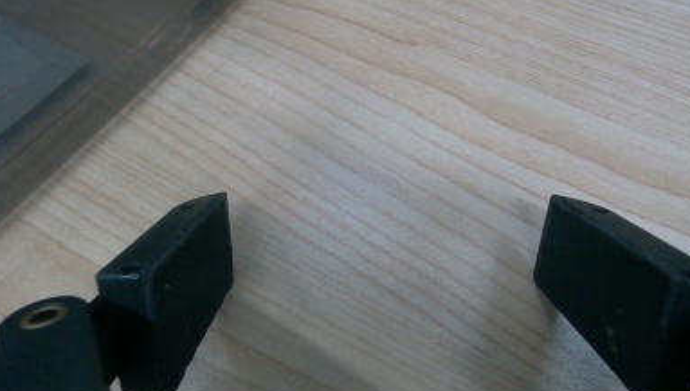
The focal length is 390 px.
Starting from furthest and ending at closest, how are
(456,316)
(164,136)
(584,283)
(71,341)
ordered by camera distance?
1. (164,136)
2. (456,316)
3. (584,283)
4. (71,341)

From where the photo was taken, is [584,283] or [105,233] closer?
[584,283]

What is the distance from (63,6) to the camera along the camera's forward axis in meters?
0.154

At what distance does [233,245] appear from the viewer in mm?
106

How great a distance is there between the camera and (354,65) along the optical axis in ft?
0.450

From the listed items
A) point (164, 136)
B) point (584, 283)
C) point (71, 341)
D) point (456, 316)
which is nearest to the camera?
point (71, 341)

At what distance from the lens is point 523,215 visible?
0.358ft

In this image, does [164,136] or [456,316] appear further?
[164,136]

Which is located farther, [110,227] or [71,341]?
[110,227]

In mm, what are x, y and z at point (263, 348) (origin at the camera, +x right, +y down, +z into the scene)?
(-19, 37, 93)

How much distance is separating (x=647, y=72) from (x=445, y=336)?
0.118 m

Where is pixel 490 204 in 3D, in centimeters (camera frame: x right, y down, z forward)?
(4.1, 0.3, 11.1)

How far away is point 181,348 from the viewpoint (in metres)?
0.068

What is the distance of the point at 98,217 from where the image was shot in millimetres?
110

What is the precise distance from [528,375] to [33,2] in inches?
8.42

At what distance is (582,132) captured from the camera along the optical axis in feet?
0.403

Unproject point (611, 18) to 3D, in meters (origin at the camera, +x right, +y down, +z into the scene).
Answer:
(0.101, -0.067, 0.148)

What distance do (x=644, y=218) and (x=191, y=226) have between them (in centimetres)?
11.7

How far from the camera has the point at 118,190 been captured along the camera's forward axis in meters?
0.114

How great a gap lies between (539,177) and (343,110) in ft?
0.207

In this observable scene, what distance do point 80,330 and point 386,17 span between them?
0.139m

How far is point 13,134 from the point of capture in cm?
12.4

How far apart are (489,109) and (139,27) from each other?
131mm
